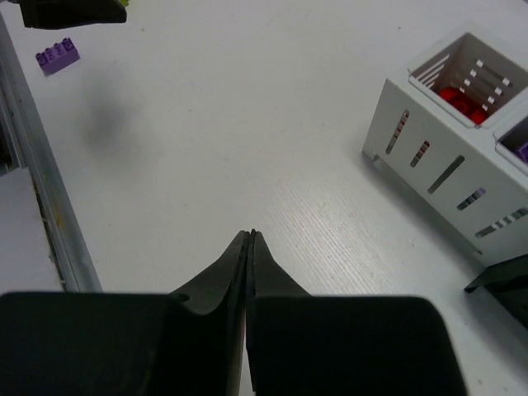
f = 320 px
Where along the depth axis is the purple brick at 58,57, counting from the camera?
About 51.2 cm from the camera.
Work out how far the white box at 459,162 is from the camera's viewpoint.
Approximately 27.6 cm.
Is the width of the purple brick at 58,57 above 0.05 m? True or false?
false
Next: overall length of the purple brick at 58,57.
around 6.1 cm
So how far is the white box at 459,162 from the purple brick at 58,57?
Somewhere around 58.6 cm.
